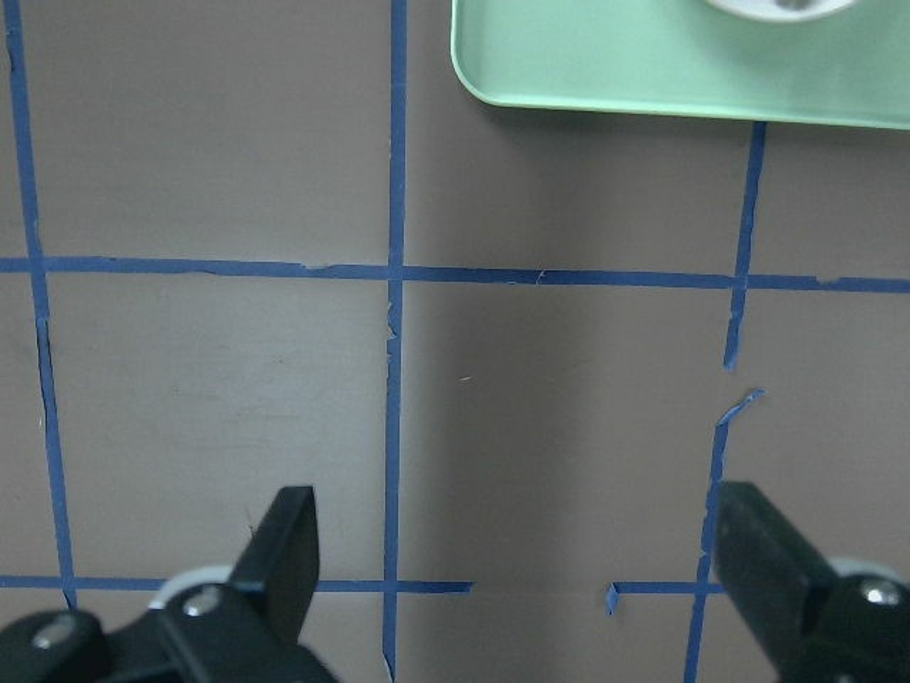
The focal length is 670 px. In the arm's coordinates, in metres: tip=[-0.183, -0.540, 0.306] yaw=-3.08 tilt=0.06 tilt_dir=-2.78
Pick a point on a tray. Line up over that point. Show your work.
Tray: pixel (684, 57)
Spot straight below the gripper: (467, 312)
Offset right in the image ≈ 0.142 m
Offset up in the image ≈ 0.164 m
Image right, in the arm's axes = (cos(yaw), sin(yaw)) = (cos(-3.08), sin(-3.08)) = (-0.998, -0.062)
Image up, in the arm's axes = (-sin(yaw), cos(yaw)) = (0.062, -0.998)
Move = offset right × image right + offset up × image up = 0.142 × (-0.998, -0.062) + 0.164 × (0.062, -0.998) = (-0.132, -0.172) m
Target = tip + move = (-0.183, -0.540) + (-0.132, -0.172) = (-0.315, -0.712) m
Length of the move = √((-0.132)² + (-0.172)²) = 0.217 m
Lined up before moving (within 0.02 m)? 0.217 ≥ 0.02, so no
